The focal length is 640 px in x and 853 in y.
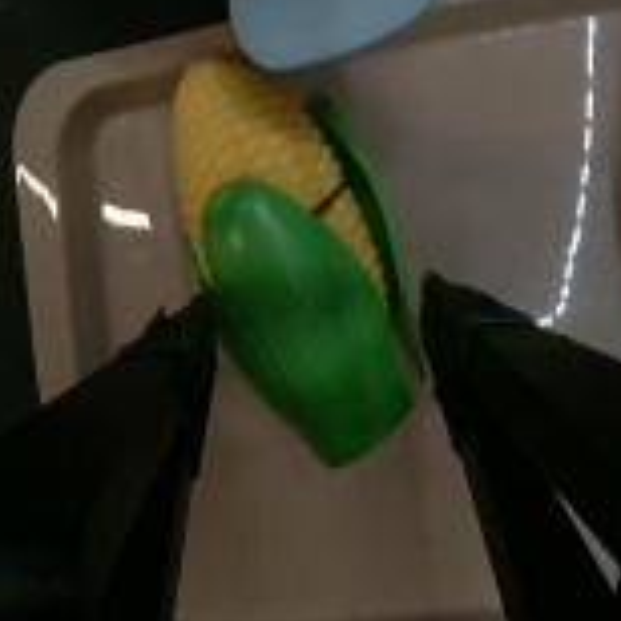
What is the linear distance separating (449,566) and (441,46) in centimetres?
10.9

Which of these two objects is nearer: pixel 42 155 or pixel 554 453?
pixel 554 453

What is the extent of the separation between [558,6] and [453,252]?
0.173 ft

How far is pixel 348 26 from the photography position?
113 mm

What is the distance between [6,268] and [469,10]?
0.136 meters

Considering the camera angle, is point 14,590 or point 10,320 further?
point 10,320

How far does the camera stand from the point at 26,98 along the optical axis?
16.0 centimetres

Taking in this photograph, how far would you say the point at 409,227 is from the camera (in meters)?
0.169

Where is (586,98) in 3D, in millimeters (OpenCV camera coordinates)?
(70, -40, 160)

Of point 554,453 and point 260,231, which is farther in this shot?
point 260,231

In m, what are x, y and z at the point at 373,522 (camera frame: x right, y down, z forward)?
(0.018, 0.045, 0.186)

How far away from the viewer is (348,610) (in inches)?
7.51

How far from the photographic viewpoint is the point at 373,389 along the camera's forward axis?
14.1 cm

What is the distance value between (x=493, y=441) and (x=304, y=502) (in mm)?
76

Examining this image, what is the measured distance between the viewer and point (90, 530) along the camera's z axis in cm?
7.4

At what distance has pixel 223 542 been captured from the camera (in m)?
0.189

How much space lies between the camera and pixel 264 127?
0.450 feet

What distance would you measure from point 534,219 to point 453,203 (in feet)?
0.070

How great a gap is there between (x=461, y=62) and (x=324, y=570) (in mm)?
113

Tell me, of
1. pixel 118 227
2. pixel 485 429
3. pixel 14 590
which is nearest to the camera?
pixel 14 590

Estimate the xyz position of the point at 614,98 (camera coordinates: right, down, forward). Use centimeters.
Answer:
(7.7, -4.0, 16.0)

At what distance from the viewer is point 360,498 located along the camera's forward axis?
0.605ft

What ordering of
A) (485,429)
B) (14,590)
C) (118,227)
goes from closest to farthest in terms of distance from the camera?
(14,590) → (485,429) → (118,227)
